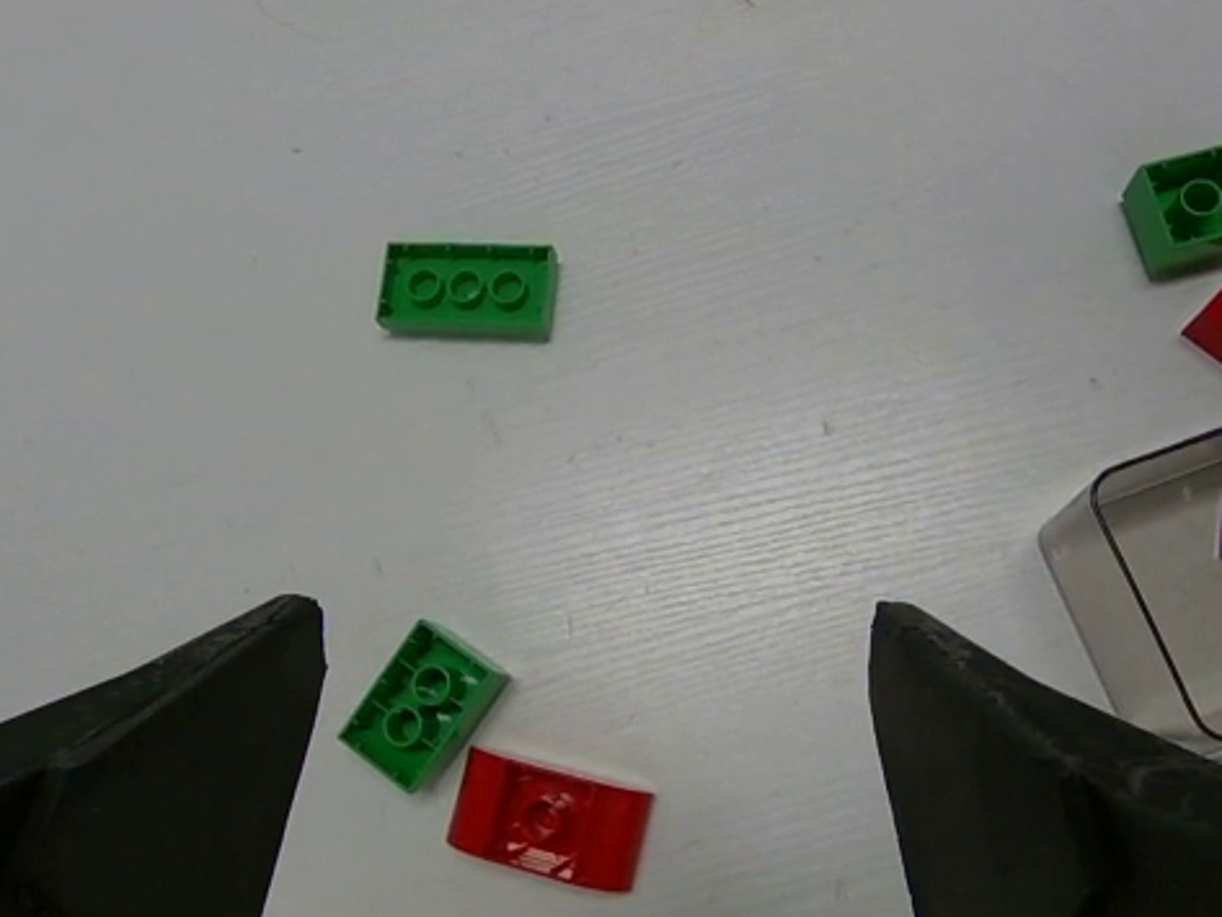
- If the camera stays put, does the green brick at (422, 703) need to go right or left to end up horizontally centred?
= right
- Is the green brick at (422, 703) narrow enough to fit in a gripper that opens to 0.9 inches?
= No
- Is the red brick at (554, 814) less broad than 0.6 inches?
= No
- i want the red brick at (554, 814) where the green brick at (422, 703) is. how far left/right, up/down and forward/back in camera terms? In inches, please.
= left 2 / up 1 / forward 0
